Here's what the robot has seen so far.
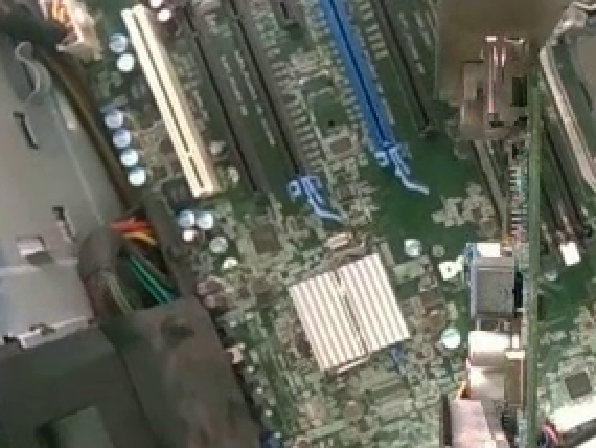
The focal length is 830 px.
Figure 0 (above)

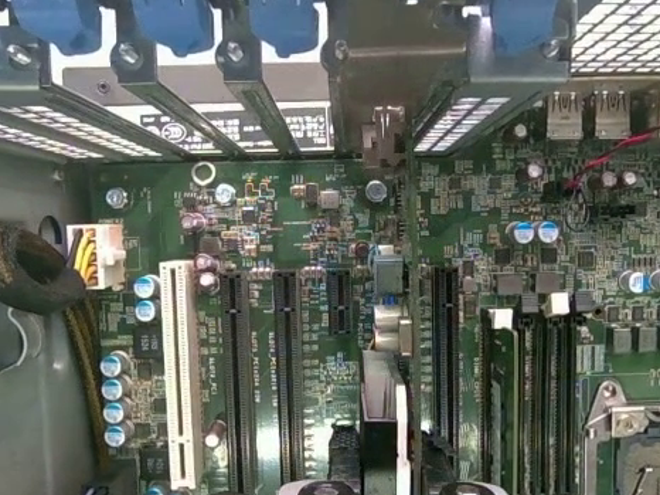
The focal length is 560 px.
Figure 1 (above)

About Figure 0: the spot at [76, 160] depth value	371 millimetres
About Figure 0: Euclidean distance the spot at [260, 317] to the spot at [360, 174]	80 millimetres
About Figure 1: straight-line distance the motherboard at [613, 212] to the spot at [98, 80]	180 millimetres
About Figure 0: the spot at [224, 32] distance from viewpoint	385 millimetres
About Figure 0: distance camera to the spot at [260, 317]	385 millimetres
